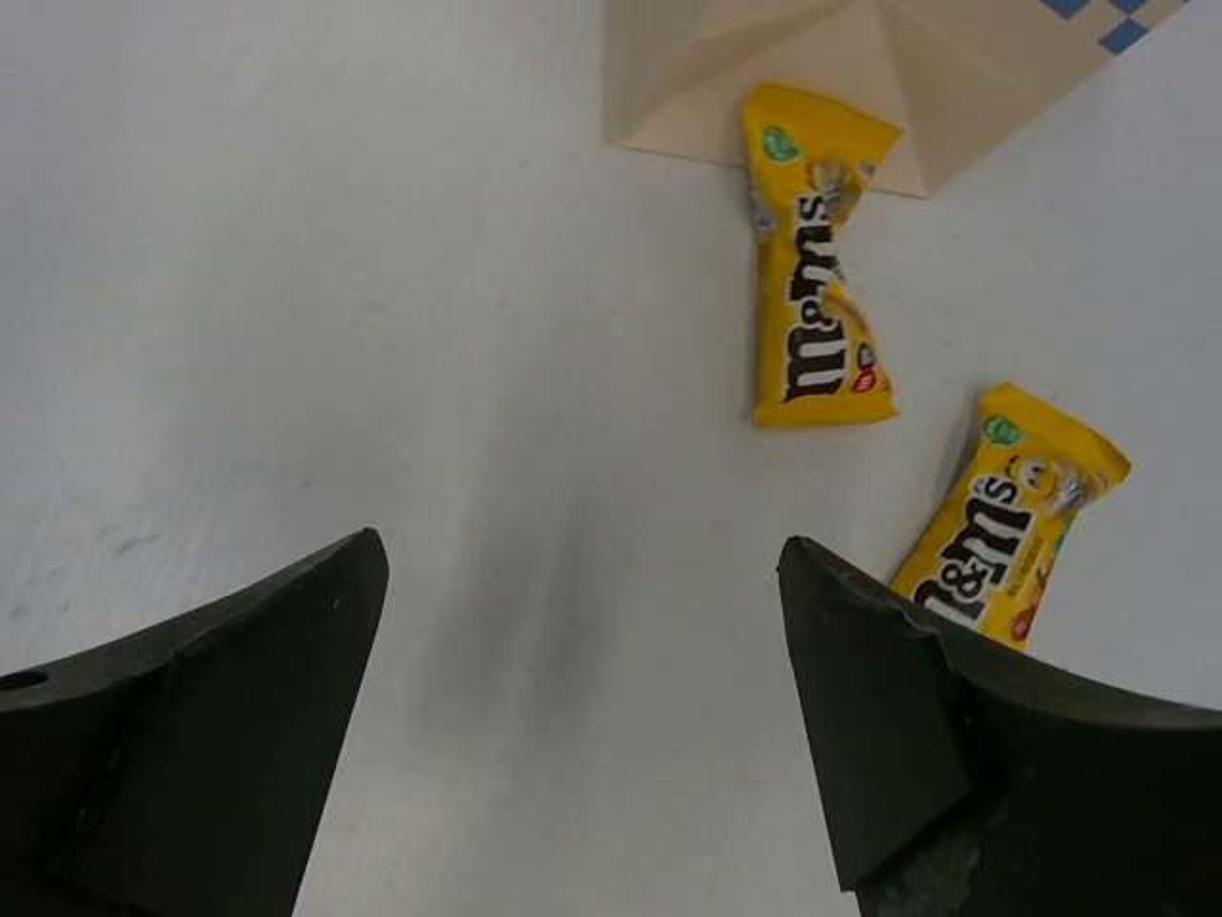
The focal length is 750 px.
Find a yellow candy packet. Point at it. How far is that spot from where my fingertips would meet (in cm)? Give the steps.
Where the fingertips would meet: pixel (579, 553), depth ≈ 14.9 cm
Yellow candy packet: pixel (816, 151), depth ≈ 27.8 cm
Ahead = object depth - fingertip depth = 27.8 - 14.9 = 12.9 cm
Right of the fingertips ≈ 8.3 cm
Down from the fingertips ≈ -13.6 cm
Distance = √(ahead² + right² + down²) = √(12.9² + 8.3² + (-13.6)²) = 20.5 cm
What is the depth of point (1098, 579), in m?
0.340
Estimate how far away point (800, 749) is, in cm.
29.3
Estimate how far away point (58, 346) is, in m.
0.233
